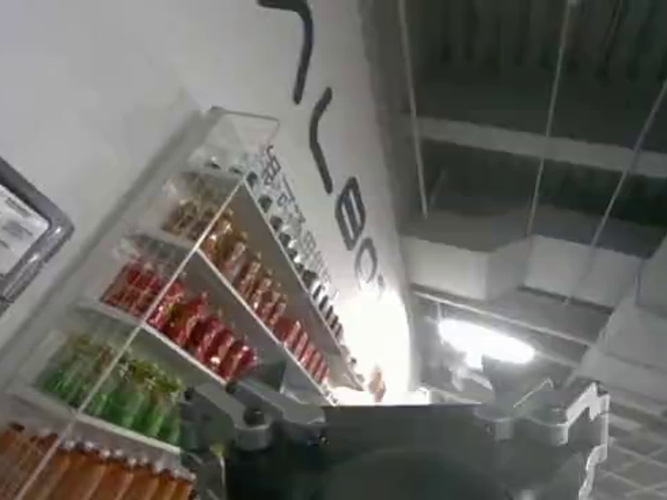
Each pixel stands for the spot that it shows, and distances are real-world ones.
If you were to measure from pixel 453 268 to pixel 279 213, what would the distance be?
11.647 ft

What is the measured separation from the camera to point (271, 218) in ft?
6.753

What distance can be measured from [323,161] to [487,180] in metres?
2.573

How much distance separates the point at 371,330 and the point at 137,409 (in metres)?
3.740

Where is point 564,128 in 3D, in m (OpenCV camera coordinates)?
(1.750, -0.921, 3.290)

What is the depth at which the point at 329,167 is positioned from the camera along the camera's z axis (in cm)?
315.9

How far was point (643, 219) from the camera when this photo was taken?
13.845 feet

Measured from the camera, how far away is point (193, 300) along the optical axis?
6.177 feet

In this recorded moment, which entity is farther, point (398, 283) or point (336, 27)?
point (398, 283)

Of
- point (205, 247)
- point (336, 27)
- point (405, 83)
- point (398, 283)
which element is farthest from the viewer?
point (398, 283)

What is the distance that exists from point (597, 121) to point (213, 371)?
3159mm

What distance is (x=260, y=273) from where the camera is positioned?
223.0 centimetres

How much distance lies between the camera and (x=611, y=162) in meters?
3.222

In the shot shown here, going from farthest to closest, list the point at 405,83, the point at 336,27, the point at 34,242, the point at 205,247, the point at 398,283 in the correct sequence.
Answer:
the point at 398,283, the point at 405,83, the point at 336,27, the point at 205,247, the point at 34,242

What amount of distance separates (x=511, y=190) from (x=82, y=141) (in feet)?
14.333

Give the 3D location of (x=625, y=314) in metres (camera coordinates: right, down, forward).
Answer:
(2.892, 0.637, 4.215)

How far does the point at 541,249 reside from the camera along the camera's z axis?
475.4 cm

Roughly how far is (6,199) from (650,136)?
3666mm

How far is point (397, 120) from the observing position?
13.112ft

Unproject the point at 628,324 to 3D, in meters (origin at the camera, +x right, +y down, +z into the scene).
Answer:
(3.014, 0.755, 4.347)

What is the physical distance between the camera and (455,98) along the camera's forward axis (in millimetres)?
3792

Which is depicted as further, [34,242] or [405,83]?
[405,83]

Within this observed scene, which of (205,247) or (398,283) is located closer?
(205,247)
